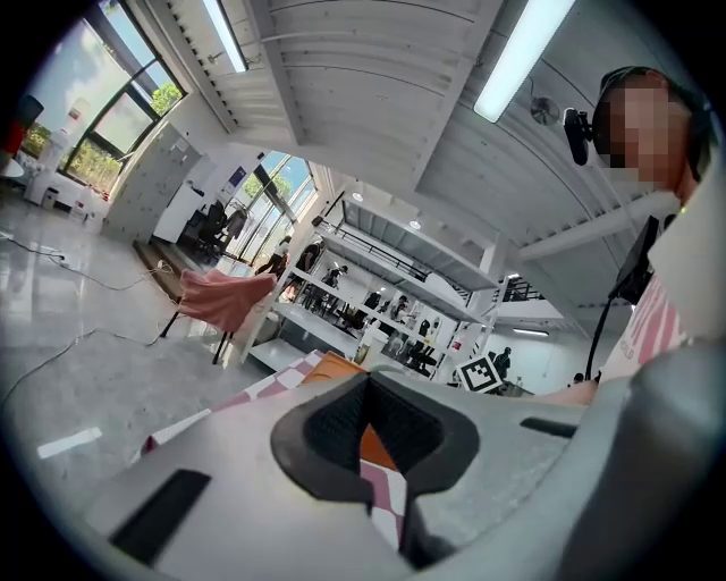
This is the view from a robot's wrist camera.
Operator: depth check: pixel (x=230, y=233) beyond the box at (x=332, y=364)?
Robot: Yes.
